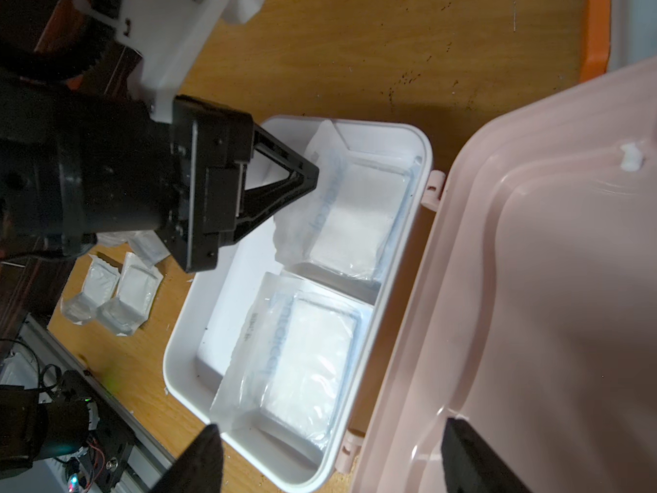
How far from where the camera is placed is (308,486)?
0.578ft

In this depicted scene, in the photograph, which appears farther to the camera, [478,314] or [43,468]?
[43,468]

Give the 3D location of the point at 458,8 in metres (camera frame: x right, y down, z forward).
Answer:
(0.147, -0.251, 0.376)

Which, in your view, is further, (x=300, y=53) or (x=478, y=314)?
(x=300, y=53)

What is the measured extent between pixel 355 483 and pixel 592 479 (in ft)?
0.336

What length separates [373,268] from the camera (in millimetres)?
215

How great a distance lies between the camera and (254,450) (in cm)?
20.2

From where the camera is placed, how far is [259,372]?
0.228 metres

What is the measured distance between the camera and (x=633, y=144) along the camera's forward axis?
0.125m

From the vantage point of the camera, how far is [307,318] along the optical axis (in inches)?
8.90

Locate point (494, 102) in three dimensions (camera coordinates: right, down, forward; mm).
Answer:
(163, -132, 325)

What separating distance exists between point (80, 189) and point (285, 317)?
14.4 cm

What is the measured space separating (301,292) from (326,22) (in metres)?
0.408

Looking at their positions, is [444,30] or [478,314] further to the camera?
[444,30]

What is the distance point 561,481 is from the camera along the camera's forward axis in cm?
11.7

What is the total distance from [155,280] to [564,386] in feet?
1.622

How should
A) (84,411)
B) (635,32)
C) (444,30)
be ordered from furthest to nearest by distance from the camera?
(84,411), (444,30), (635,32)

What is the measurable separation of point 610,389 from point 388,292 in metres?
0.098

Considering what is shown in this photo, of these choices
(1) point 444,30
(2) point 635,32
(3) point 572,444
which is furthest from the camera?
(1) point 444,30

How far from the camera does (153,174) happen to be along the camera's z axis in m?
0.140

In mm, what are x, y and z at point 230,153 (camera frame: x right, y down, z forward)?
(-43, -38, 144)

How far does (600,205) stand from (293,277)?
170 millimetres

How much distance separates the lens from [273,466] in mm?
191
